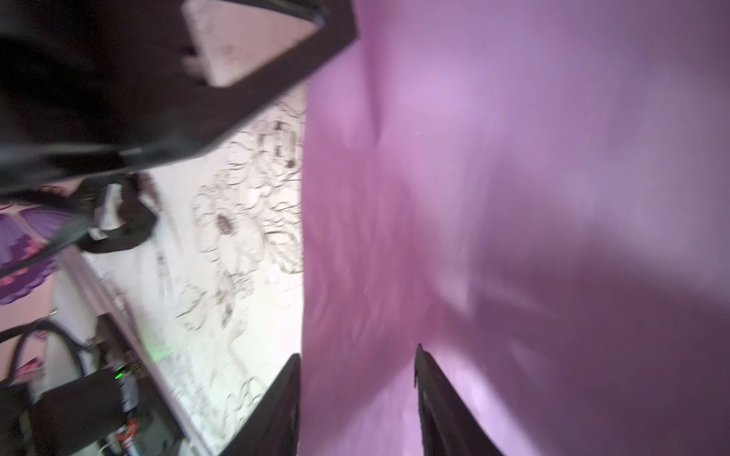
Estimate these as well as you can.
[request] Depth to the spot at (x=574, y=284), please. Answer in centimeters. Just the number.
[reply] 10.3
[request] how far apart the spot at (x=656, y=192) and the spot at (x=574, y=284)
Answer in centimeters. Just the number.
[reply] 4.0
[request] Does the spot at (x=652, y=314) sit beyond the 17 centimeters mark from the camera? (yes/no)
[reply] No.
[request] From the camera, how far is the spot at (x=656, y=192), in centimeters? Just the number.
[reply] 9.0
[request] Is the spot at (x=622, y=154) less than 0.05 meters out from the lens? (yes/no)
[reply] No.
